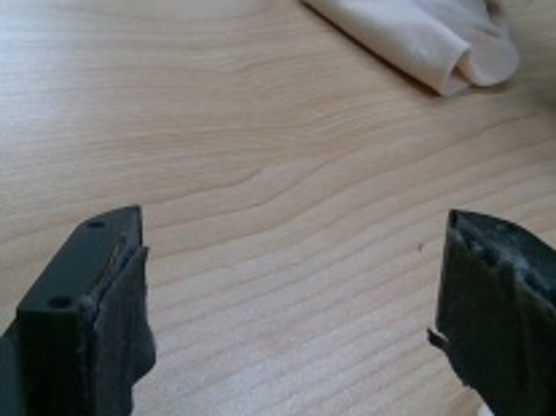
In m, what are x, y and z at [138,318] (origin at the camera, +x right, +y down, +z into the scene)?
(-0.022, 0.018, 0.091)

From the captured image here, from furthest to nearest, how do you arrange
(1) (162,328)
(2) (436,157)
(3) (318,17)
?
(3) (318,17)
(2) (436,157)
(1) (162,328)

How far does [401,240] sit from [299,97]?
0.227ft

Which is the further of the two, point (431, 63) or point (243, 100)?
point (431, 63)

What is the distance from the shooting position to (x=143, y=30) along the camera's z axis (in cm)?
21.7

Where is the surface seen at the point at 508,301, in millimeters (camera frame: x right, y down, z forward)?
(32, 13, 82)

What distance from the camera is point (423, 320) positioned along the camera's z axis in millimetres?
165

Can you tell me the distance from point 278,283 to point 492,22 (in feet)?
0.657

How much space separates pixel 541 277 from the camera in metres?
0.078

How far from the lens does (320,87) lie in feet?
0.760

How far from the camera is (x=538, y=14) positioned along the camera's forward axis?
0.369 meters

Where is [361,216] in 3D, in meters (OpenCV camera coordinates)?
(0.026, 0.003, 0.187)

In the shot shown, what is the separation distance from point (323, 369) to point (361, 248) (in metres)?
0.046

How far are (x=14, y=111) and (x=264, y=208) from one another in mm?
79

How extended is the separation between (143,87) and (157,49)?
24 mm

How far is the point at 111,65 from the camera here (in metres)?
0.197

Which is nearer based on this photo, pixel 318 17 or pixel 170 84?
pixel 170 84

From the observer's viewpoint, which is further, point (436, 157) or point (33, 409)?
point (436, 157)

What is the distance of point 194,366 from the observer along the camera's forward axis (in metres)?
0.131

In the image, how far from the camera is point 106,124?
0.176 meters

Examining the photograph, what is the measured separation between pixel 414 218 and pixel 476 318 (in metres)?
0.106

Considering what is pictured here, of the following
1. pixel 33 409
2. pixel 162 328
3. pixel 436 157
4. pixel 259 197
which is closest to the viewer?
pixel 33 409

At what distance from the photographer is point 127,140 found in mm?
175
